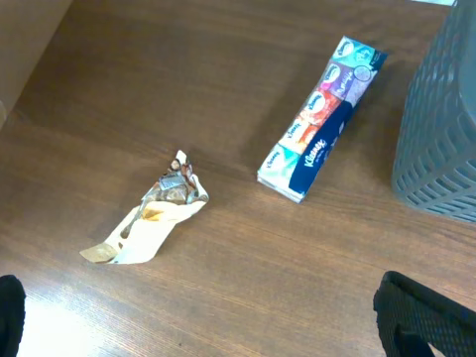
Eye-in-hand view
<question>To get the basket at pixel 462,168 over to the wrapper at pixel 176,198, would it have to go right or left in the image?</question>
<answer>left</answer>
<question>The wrapper at pixel 176,198 is staying where it is; to get the basket at pixel 462,168 there, must it go farther from the camera or closer to it?</question>
<answer>farther</answer>
